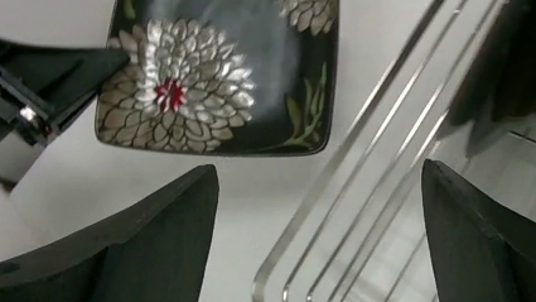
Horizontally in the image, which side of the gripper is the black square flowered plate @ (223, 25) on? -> left
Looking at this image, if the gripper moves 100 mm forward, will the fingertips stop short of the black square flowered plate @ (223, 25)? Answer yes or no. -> yes
